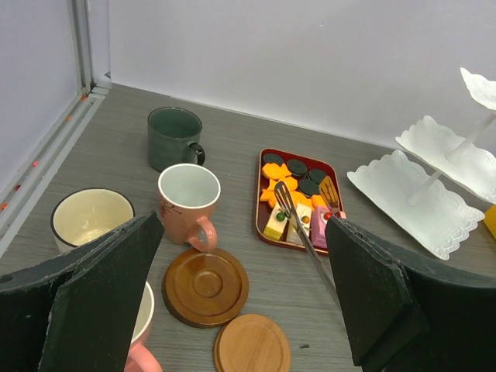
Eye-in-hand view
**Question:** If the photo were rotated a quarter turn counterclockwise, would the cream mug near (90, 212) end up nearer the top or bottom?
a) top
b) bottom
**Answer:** b

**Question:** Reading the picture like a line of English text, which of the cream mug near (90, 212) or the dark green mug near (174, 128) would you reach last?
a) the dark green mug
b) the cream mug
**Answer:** a

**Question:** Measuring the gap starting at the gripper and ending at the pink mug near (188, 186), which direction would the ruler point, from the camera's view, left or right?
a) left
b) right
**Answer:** a

